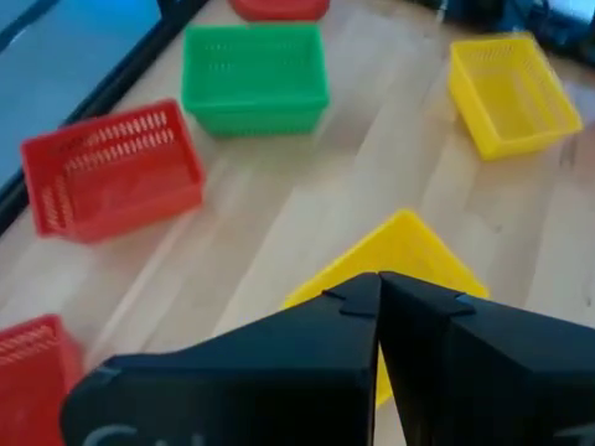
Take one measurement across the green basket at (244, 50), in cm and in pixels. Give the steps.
True size: about 12.7 cm
Opposite edges: (253, 25), (256, 134)
Apparent size = sqrt((256 - 253)^2 + (134 - 25)^2) = 109 px
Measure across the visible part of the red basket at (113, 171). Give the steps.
True size: about 11.9 cm
Opposite edges: (94, 119), (129, 229)
Apparent size = sqrt((129 - 94)^2 + (229 - 119)^2) = 115 px
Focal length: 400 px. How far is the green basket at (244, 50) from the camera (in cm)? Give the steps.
Distance = focal length * true size / apparent size = 400 * 12.7 / 109 = 46.6 cm
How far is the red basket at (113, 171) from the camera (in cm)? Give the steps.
Distance = focal length * true size / apparent size = 400 * 11.9 / 115 = 41.4 cm
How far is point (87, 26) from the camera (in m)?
1.728
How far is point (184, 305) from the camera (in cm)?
39.3
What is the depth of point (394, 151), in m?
0.498
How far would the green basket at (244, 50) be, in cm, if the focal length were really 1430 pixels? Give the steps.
Distance = focal length * true size / apparent size = 1430 * 12.7 / 109 = 166.6 cm
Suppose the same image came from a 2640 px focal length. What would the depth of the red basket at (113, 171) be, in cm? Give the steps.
Distance = focal length * true size / apparent size = 2640 * 11.9 / 115 = 273.2 cm
